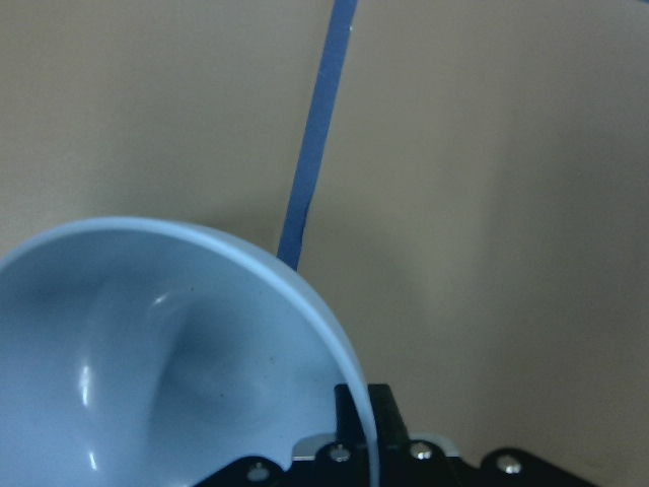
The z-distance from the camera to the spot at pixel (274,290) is 18.2 centimetres.
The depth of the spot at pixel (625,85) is 21.8 centimetres.
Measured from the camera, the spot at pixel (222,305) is 18.4 centimetres away.
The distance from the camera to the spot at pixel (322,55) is 20.5 centimetres.
